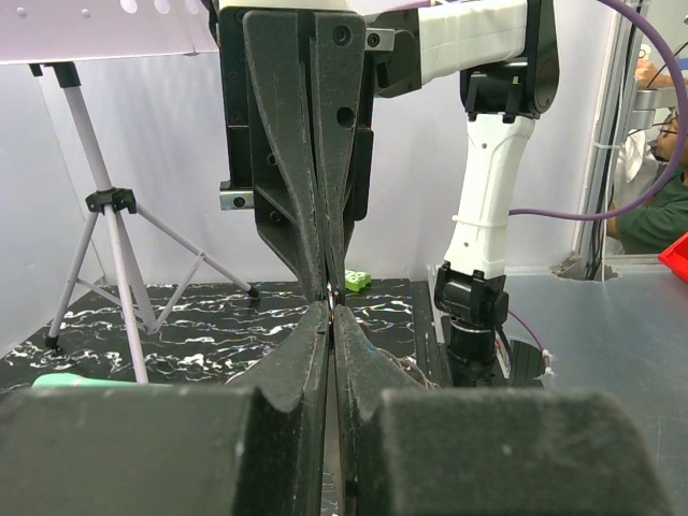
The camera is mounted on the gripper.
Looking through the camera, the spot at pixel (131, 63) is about 0.756 meters away.
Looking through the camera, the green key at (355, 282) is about 0.818 meters away.
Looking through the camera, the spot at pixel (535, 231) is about 0.821 meters away.
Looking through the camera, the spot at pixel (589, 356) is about 0.595 meters away.
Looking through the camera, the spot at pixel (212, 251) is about 0.905 meters away.
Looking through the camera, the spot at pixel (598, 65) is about 0.690 meters away.
